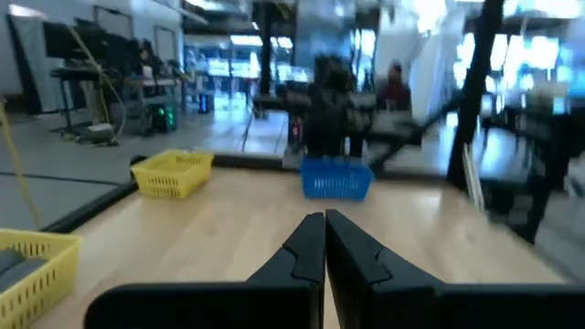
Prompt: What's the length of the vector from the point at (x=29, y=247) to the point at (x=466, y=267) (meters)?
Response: A straight line from the point at (x=29, y=247) to the point at (x=466, y=267) would be 0.540 meters long.

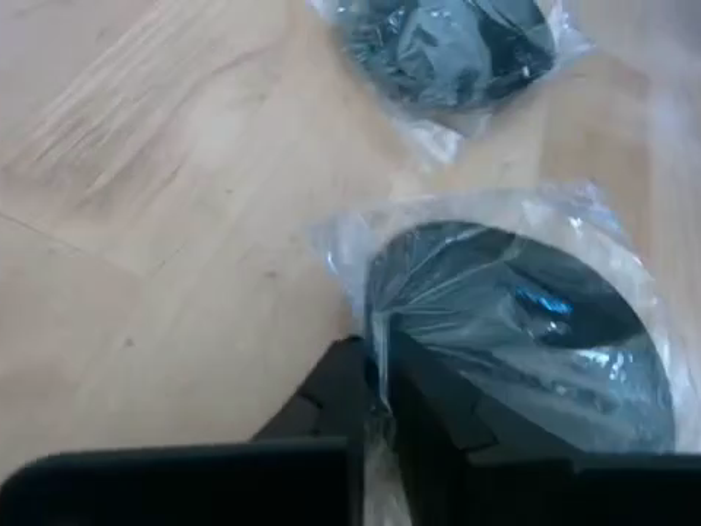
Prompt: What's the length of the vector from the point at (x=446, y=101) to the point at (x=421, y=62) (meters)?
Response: A straight line from the point at (x=446, y=101) to the point at (x=421, y=62) would be 0.014 meters long.

